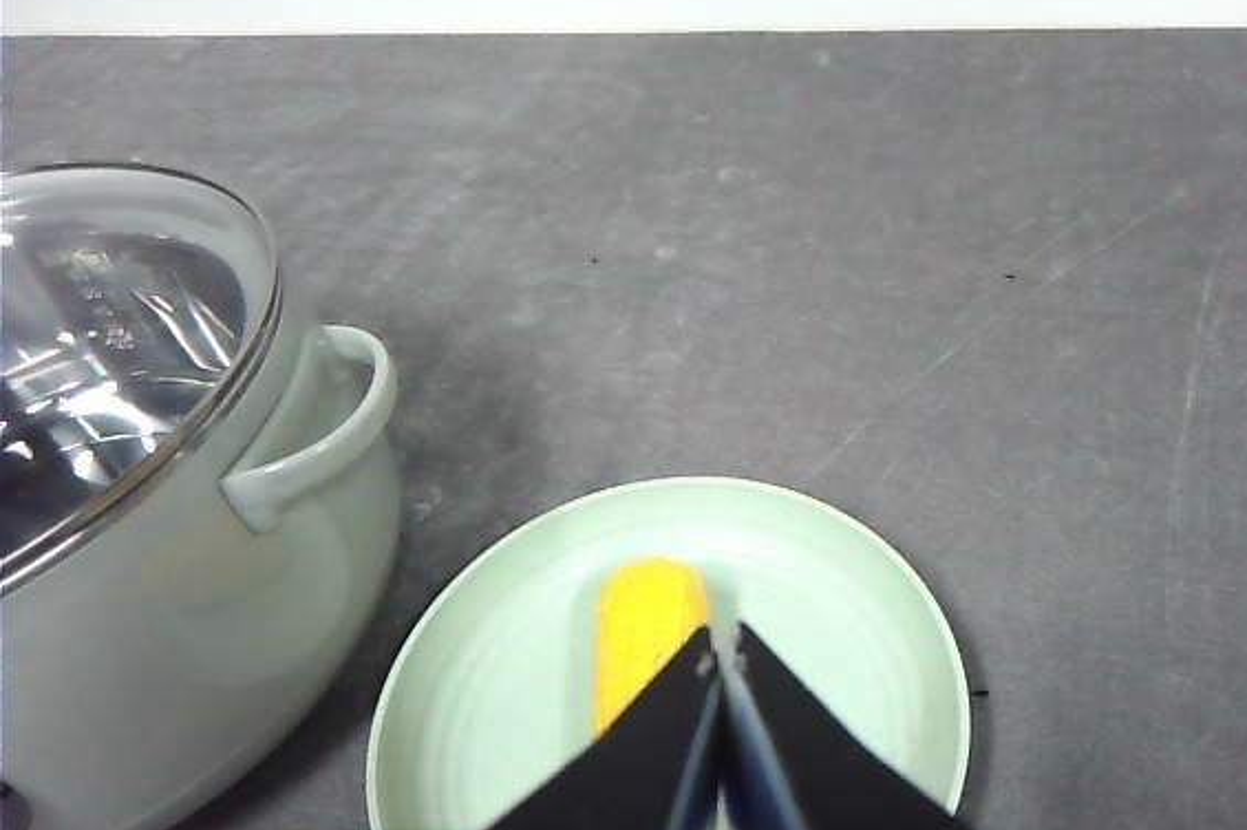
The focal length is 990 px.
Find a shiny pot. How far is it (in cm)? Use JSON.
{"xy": [199, 482], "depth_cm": 28.2}
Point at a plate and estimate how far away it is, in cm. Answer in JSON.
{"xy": [488, 694], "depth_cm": 36.5}
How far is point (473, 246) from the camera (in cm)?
58.1
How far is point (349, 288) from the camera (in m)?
0.564
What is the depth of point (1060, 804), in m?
0.322
